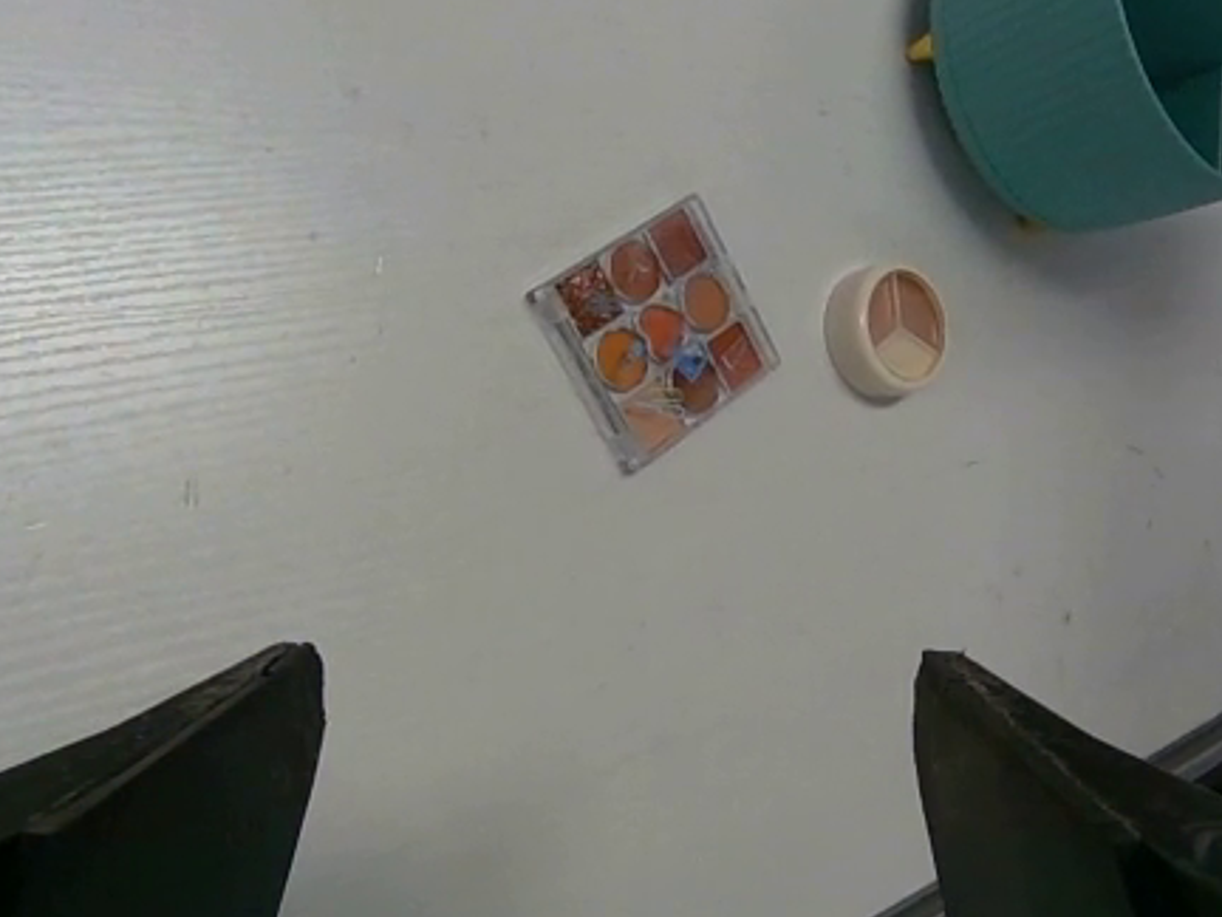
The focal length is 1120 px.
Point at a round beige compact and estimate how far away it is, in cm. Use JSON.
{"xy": [883, 318], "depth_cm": 40.8}
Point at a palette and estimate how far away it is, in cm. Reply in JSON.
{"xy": [652, 324], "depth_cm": 36.4}
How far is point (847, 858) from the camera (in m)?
0.409
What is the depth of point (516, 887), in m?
0.334
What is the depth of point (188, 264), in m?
0.286
